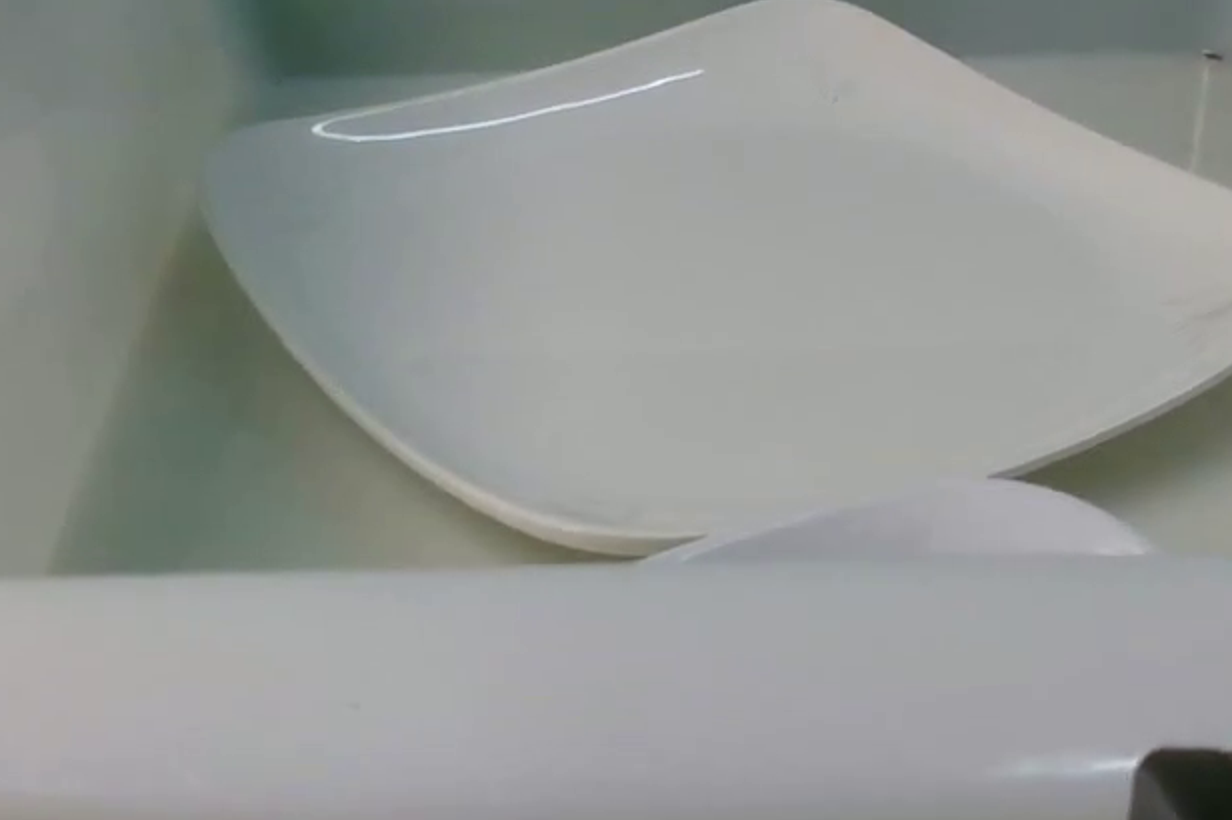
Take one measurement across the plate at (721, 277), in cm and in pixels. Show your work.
Real size ≈ 24.2 cm
Opposite edges: (302, 365), (1183, 172)
Apparent size = sqrt((1183 - 302)^2 + (365 - 172)^2) = 902 px
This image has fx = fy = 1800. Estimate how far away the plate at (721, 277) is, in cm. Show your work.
Depth = focal length * real size / apparent size = 1800 * 24.2 / 902 = 48.3 cm
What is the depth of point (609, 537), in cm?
38.6
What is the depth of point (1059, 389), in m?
0.436
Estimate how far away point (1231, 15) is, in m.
0.598
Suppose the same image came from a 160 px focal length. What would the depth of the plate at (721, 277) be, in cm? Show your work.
Depth = focal length * real size / apparent size = 160 * 24.2 / 902 = 4.3 cm
